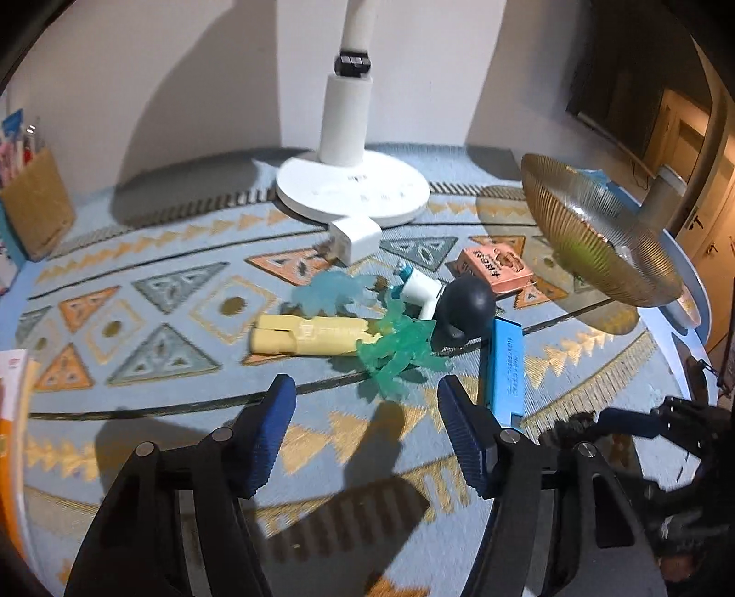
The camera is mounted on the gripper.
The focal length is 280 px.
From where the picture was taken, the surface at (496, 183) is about 35.6 cm away.
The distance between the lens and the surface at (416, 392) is 14.9 cm.
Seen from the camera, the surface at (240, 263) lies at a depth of 19.2 cm.
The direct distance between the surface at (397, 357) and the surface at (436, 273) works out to 9.5 cm.
